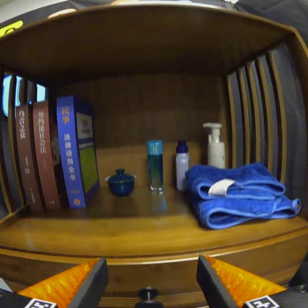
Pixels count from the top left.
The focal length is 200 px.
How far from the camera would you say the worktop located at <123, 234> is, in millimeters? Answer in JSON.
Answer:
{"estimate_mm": 259}
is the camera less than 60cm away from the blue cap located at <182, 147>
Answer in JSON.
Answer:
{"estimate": true}
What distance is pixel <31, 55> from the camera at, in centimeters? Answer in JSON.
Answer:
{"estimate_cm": 27.5}
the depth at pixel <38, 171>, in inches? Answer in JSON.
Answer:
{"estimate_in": 14.3}
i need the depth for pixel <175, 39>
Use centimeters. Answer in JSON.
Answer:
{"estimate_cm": 31.3}
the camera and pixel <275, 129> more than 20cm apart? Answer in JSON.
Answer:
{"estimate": true}
